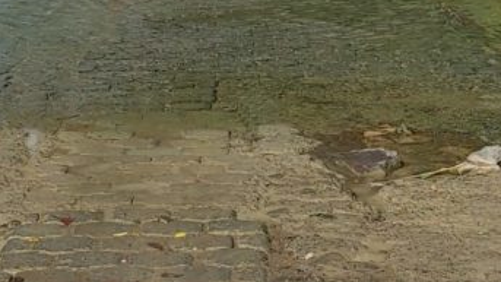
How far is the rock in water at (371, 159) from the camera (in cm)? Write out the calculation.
Edge pixels: (347, 161), (401, 161)
Real size ≈ 31.0 cm
Size in the image = 401 - 347 = 54 px
Focal length ≈ 1180 px
Distance from the camera = focal length × real size / size in the image = 1180 × 31.0 / 54 = 677.4 cm
